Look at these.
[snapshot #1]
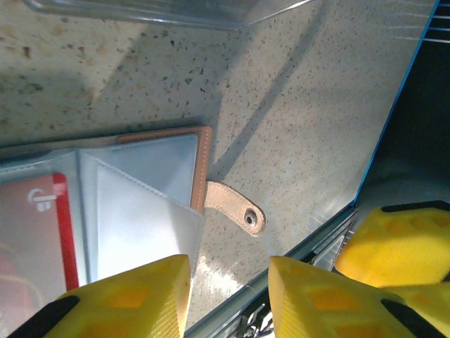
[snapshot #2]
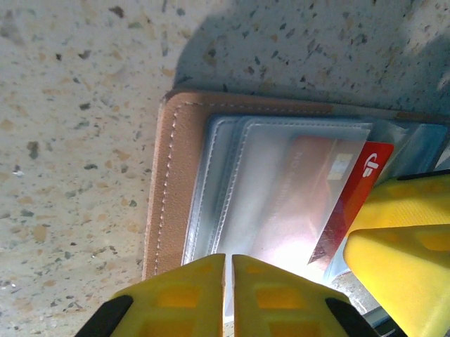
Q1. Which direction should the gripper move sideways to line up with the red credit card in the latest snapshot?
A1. right

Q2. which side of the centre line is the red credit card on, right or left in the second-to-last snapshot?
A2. left

